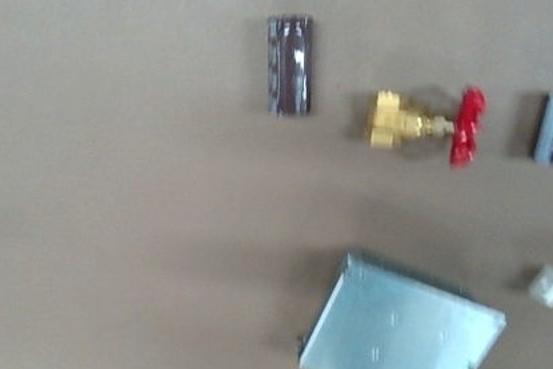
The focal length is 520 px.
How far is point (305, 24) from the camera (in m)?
0.333
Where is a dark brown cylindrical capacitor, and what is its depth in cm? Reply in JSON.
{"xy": [289, 32], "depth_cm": 33.2}
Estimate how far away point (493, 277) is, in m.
0.415
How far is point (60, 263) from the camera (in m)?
0.420
